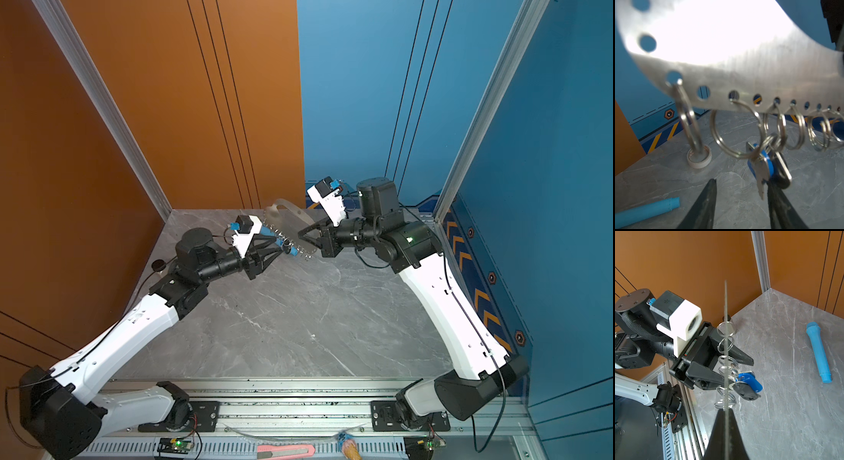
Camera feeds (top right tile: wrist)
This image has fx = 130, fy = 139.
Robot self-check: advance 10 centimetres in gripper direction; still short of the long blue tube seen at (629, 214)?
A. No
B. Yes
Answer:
B. Yes
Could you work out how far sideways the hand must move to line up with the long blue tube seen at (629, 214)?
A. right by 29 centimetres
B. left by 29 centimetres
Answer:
B. left by 29 centimetres
